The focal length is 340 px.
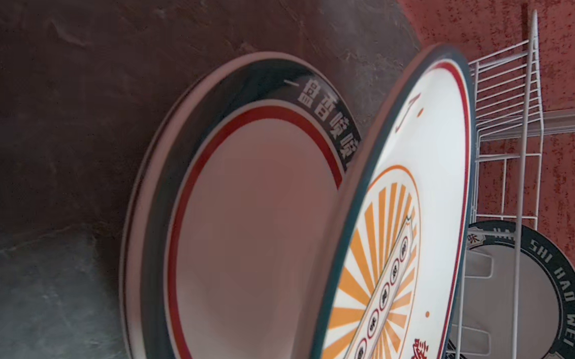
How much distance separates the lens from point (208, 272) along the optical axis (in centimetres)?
15.7

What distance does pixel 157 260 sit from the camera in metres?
0.12

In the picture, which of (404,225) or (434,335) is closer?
(404,225)

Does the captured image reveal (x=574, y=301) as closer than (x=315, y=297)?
No

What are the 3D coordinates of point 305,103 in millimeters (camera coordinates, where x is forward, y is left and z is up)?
(213, -10, 42)

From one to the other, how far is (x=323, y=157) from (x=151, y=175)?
14.1cm

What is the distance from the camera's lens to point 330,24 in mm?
280

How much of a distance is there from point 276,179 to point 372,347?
0.324ft

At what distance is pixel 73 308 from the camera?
123 millimetres

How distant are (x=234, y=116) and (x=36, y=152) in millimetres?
82

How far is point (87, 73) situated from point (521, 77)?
23.42 inches

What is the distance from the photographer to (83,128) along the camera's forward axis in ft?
0.43

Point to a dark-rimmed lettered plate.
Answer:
[250,257]

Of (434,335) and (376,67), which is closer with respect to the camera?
(434,335)

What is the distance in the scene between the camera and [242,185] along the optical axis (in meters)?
0.18

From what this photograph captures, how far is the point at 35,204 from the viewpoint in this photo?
0.12m

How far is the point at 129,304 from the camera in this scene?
0.358 feet

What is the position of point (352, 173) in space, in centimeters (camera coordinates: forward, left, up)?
(7.9, -1.5, 0.1)
